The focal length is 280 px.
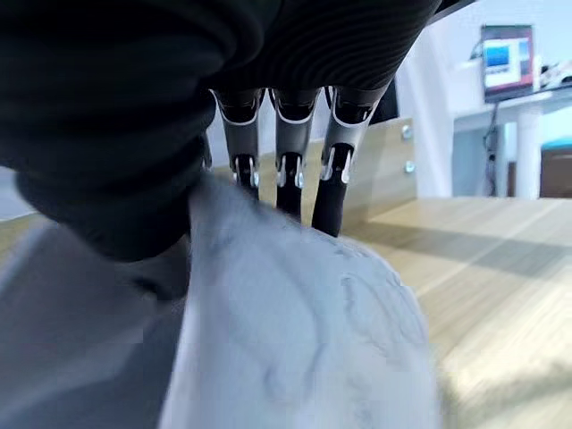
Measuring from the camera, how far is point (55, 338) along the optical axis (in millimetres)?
129

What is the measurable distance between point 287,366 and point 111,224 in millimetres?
58

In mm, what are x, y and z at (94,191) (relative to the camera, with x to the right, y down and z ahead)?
(-39, -8, 61)

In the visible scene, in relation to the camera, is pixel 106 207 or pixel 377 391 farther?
pixel 377 391

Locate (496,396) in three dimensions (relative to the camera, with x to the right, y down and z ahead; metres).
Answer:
(0.125, 0.094, 0.156)

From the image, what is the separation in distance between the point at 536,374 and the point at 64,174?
24.4cm

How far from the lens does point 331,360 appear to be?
0.082 meters

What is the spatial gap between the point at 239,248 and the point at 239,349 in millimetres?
27

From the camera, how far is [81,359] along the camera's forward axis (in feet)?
0.408

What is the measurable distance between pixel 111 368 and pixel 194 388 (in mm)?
87

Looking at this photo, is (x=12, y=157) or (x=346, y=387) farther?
(x=346, y=387)

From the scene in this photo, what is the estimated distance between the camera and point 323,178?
144 mm

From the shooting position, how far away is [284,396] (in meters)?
0.069

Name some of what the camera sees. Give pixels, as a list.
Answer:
- slipper (304, 340)

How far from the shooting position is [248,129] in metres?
0.125

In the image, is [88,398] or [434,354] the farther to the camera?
[434,354]

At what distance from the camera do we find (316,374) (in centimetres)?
7.8

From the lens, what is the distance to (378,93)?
0.093 meters
